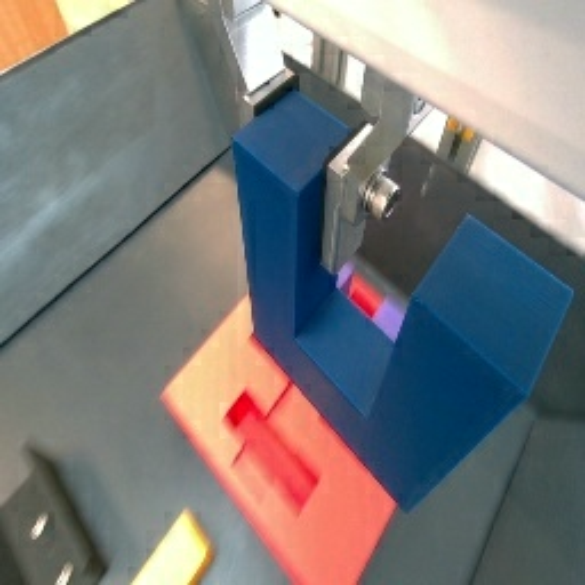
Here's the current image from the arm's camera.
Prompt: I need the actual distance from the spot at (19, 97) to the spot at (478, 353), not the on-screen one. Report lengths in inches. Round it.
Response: Looks like 23 in.

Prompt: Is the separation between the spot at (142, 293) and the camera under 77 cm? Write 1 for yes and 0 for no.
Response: 1

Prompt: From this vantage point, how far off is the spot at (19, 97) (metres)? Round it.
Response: It's roughly 0.46 m from the lens.

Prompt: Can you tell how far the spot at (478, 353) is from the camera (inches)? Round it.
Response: Maybe 3 in.

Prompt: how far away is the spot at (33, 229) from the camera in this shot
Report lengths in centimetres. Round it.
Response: Looks like 47 cm.

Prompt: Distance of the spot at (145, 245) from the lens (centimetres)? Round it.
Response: It's 53 cm away.

